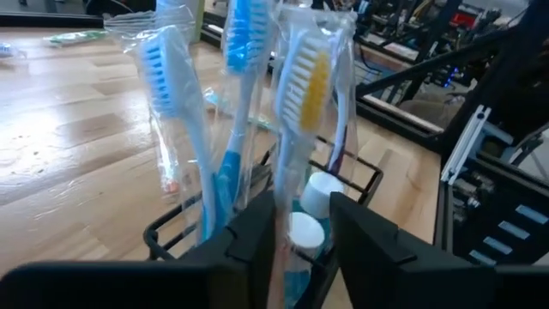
Operator: Is the surface at (459, 153) set back farther from the camera than the surface at (159, 178)?
A. No
B. Yes
Robot: B
Operator: Does the surface at (324, 48) appear closer to the camera than the surface at (413, 50) in this picture?
A. No
B. Yes
Robot: B
Operator: depth from camera for the surface at (87, 49)
A. 55 mm
B. 113 mm
C. 235 mm
D. 487 mm
Robot: D
Operator: Range to the surface at (43, 86)?
A. 541 mm
B. 356 mm
Robot: B
Operator: Please tell me the depth of the surface at (66, 202) as seen from the camera.
A. 487 mm
B. 230 mm
Robot: B
